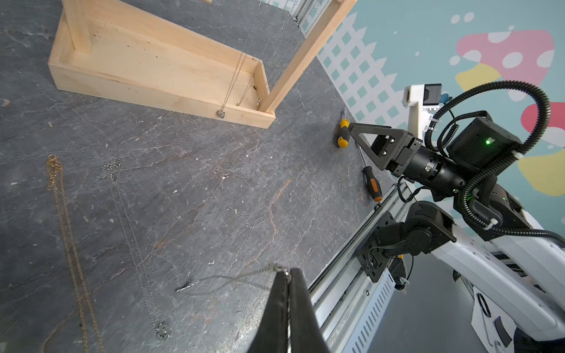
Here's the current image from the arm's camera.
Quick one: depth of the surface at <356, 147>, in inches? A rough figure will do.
24
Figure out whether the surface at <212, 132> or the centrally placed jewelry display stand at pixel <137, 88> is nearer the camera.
centrally placed jewelry display stand at pixel <137, 88>
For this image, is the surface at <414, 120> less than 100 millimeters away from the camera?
no
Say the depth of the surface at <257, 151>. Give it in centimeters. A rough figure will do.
38
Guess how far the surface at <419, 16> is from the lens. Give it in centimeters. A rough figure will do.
56
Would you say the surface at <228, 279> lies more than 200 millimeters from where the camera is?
yes
